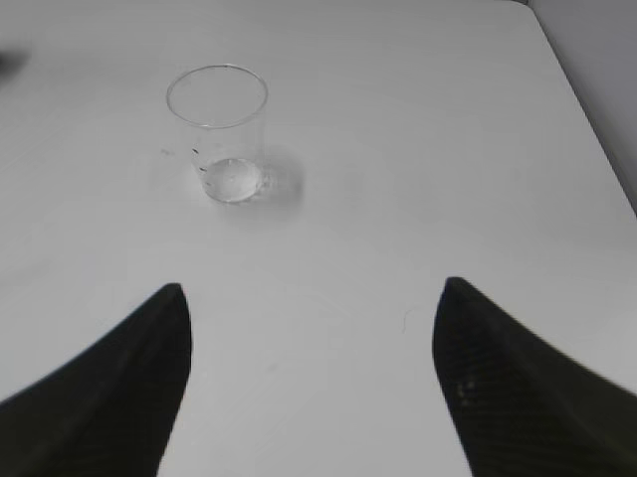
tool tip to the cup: 0.24 m.
